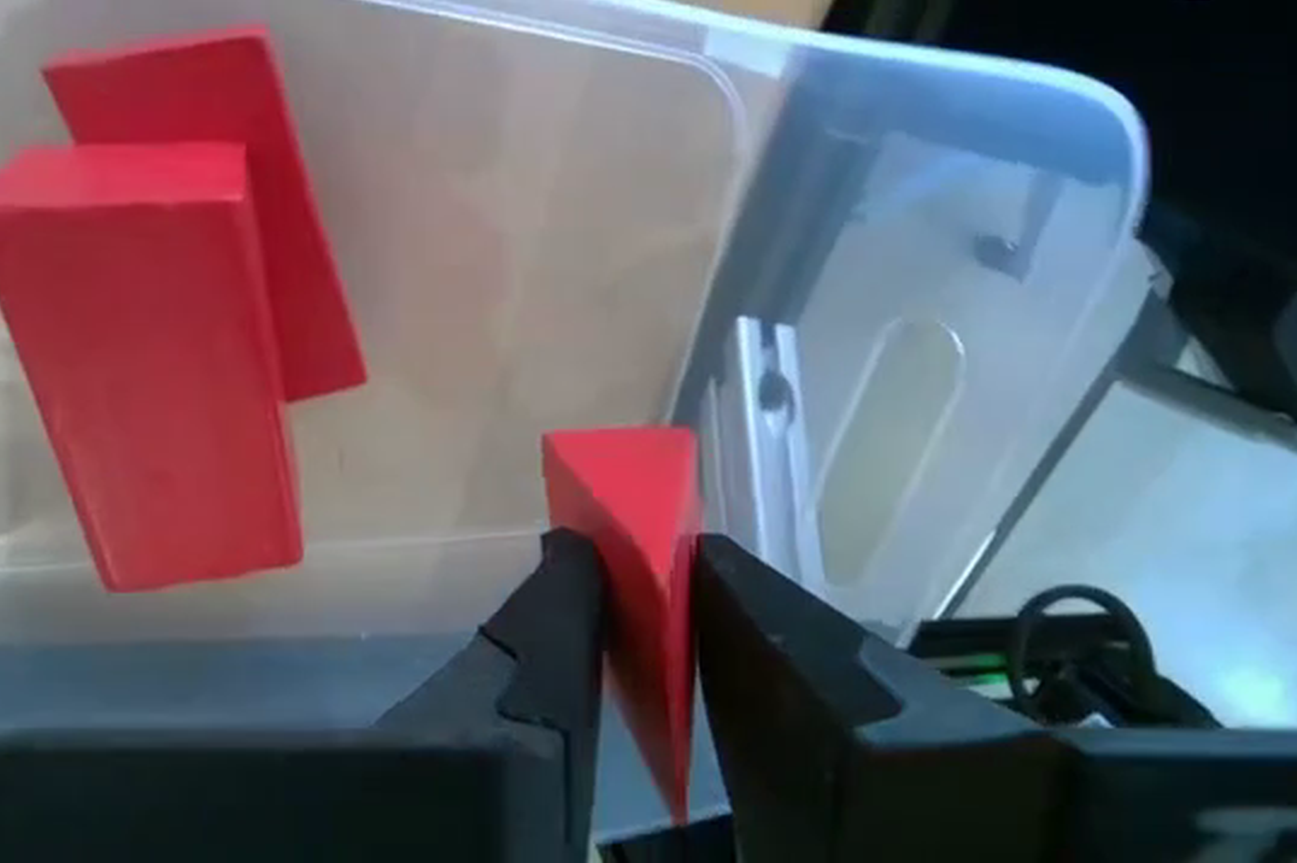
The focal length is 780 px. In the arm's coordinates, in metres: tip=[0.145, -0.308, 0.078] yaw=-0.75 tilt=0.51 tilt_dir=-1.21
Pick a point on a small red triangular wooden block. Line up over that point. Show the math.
Small red triangular wooden block: at (635, 538)
Where the gripper would land: (441, 346)
Offset right in the picture ≈ -0.007 m, ignoring height (the point only appears right of the landing spot because of the viewpoint)
Offset up in the picture ≈ 0.018 m, ignoring height (the point only appears below the landing spot because of the viewpoint)
Picture right, in the arm's axes = (cos(yaw), sin(yaw)) = (cos(-0.75), sin(-0.75)) = (0.732, -0.682)
Picture up, in the arm's axes = (-sin(yaw), cos(yaw)) = (0.682, 0.732)
Move = offset right × picture right + offset up × picture up = -0.007 × (0.732, -0.682) + 0.018 × (0.682, 0.732) = (0.007, 0.018) m
New position = tip + move = (0.145, -0.308) + (0.007, 0.018) = (0.152, -0.290) m
Length of the move = √(0.007² + 0.018²) = 0.019 m
Lined up to begin with (within 0.02 m)? 0.019 < 0.02, so yes
